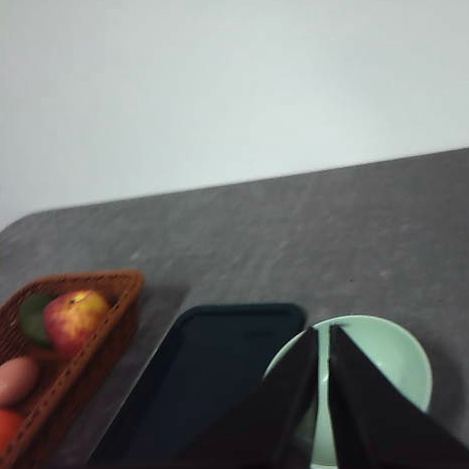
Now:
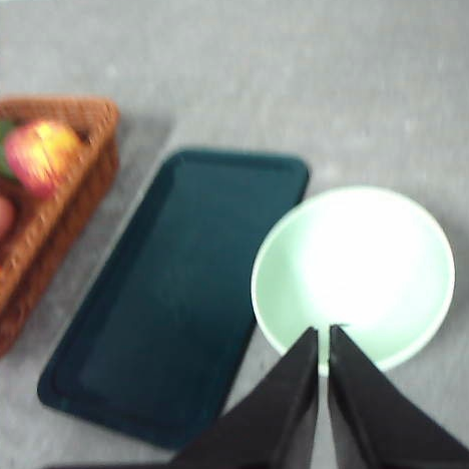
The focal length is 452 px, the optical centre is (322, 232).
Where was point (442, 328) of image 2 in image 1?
hidden
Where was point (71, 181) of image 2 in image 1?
[98, 334]
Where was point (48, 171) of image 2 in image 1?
[79, 329]
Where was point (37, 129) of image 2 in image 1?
[73, 297]
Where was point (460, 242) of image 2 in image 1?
[438, 360]
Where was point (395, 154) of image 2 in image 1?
[375, 296]
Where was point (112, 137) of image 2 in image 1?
[136, 301]
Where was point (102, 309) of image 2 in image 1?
[114, 454]
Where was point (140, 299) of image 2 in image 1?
[151, 441]
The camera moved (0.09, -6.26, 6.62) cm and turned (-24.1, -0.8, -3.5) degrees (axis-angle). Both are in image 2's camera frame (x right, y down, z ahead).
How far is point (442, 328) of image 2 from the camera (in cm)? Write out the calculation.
Same point in image 1: hidden, so can't triangulate
Estimated depth ≈ 32.4 cm
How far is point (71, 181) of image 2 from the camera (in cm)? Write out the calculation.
Same point in image 1: (98, 334)
Lens distortion: small
Corrected for the turn = (98, 334) rotated by (24.1, 0.8, 3.5) degrees = (106, 127)
Parallax in y = 127 - 181 = -54 px
Pixels from centre = 127 - 232 = -105 px
Depth = (focal length * move down - pixels from centre * move ahead) / parallax = (452 * (-6.26) - (-105) * 6.62) / (-54) = (-2829.52 - (-695.1)) / (-54) = -2134.42 / (-54) = 39.5 cm
